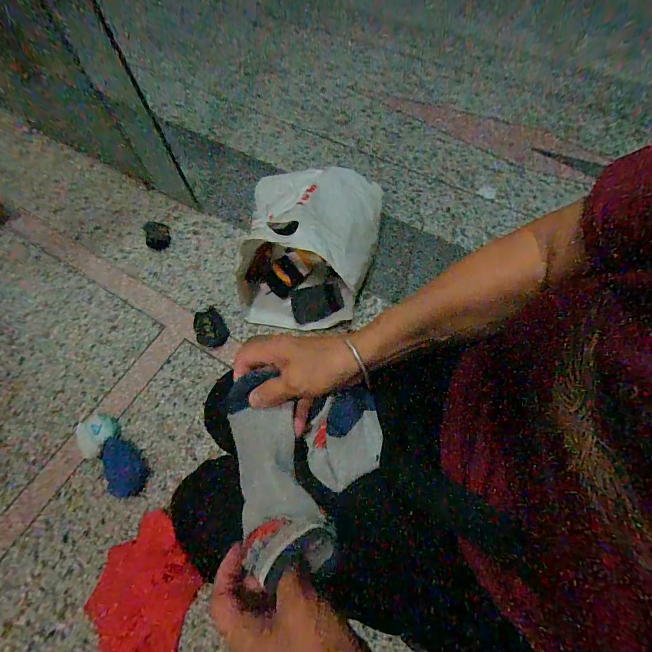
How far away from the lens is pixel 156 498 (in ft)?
2.579

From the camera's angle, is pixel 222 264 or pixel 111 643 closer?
pixel 111 643

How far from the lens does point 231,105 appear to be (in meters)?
1.149

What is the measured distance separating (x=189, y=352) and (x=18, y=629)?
24.15 inches

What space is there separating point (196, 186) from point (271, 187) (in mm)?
274

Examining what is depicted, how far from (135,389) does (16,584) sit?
0.429 metres

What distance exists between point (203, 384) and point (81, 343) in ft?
1.188

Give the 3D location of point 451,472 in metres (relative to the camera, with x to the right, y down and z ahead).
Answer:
(0.122, 0.143, 0.350)

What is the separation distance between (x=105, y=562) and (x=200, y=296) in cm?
63.1

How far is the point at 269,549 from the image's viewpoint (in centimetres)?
29.2

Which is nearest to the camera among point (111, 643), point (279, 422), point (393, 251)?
point (279, 422)

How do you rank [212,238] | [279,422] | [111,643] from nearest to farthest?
1. [279,422]
2. [111,643]
3. [212,238]

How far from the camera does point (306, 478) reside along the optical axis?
0.354 m

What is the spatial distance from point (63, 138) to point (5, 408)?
2.629ft

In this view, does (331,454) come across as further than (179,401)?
No

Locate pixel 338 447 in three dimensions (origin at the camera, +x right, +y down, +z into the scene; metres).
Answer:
(0.013, 0.130, 0.384)

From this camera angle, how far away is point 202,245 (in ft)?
3.509

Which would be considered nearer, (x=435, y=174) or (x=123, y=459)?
(x=123, y=459)

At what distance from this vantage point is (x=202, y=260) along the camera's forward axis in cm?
104.7

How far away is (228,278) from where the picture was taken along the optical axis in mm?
1007

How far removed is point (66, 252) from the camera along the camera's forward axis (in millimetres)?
1079

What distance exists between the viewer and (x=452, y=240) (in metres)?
1.013

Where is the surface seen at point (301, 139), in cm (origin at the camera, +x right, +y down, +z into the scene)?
(-8.1, -61.6, 118.5)
